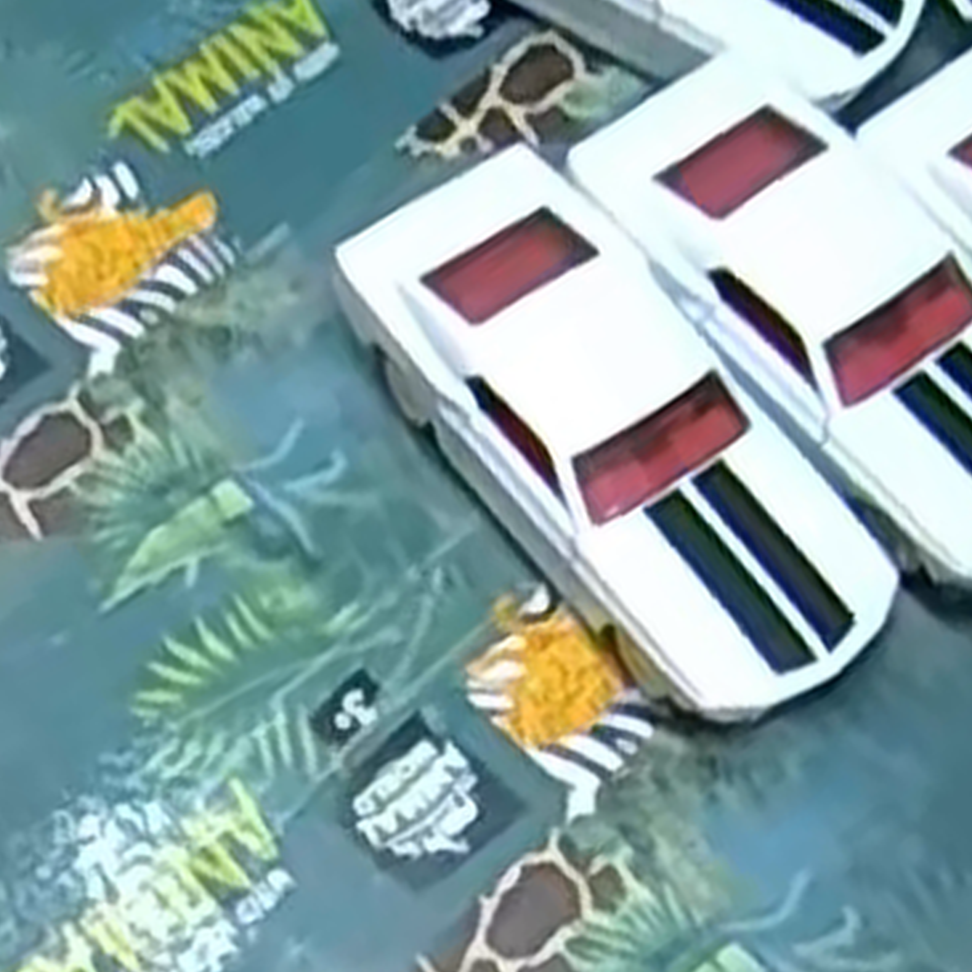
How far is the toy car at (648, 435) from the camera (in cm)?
41.3
